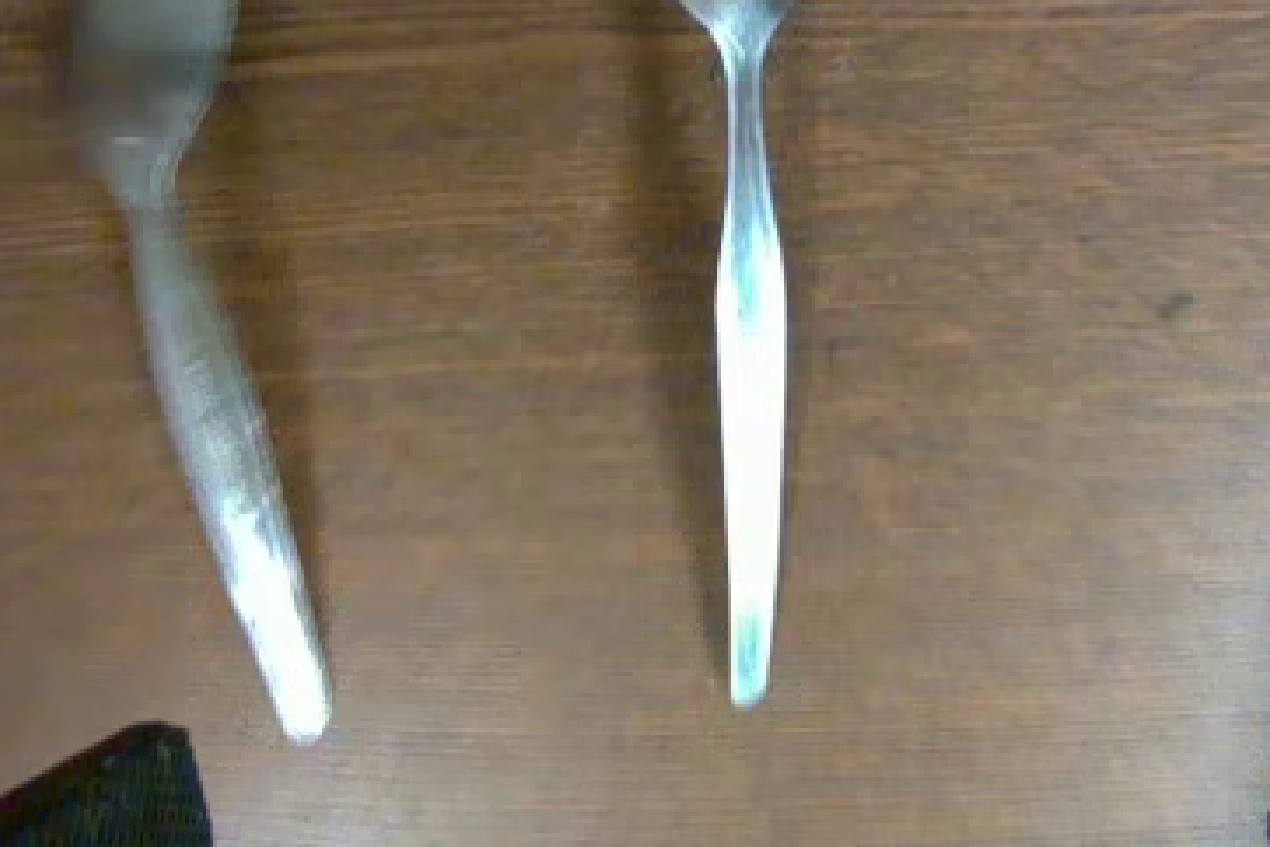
Does moving the metal handle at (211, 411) to the image centre require decreasing its x-coordinate? Answer: no
If the image were rotated 180 degrees, which side would the metal handle be on, left or right? Answer: right
